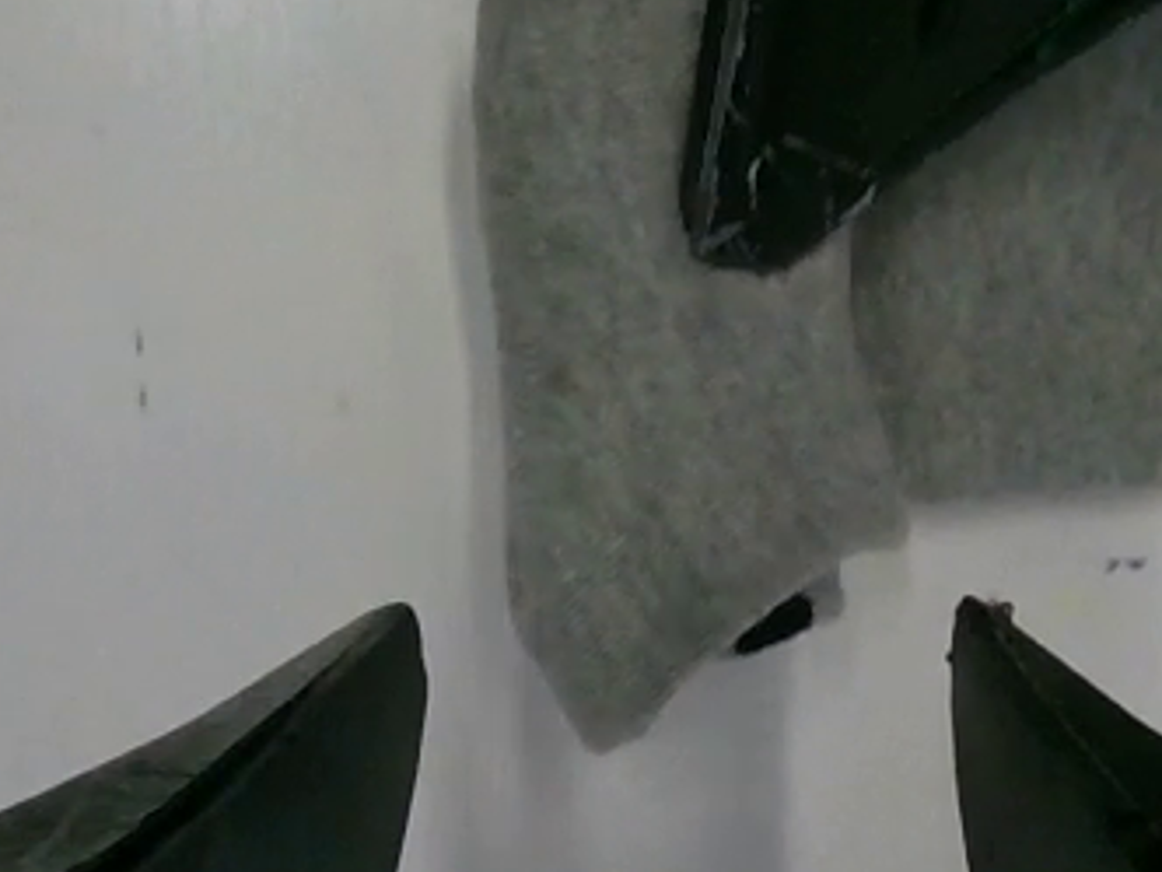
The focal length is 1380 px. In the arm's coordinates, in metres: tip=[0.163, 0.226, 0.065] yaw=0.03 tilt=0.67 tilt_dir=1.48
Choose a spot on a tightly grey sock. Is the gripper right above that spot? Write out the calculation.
Tightly grey sock: at (694, 443)
Going straight down, the gripper lands at: (670, 584)
Offset right in the image ≈ 0.004 m
Offset up in the image ≈ 0.017 m
Image right, in the arm's axes = (cos(yaw), sin(yaw)) = (cos(0.03), sin(0.03)) = (1.000, 0.030)
Image up, in the arm's axes = (-sin(yaw), cos(yaw)) = (-0.030, 1.000)
Move = offset right × image right + offset up × image up = 0.004 × (1.000, 0.030) + 0.017 × (-0.030, 1.000) = (0.003, 0.017) m
New position = tip + move = (0.163, 0.226) + (0.003, 0.017) = (0.166, 0.243) m
Length of the move = √(0.003² + 0.017²) = 0.017 m
Lined up (within 0.02 m)? 0.017 < 0.02, so yes
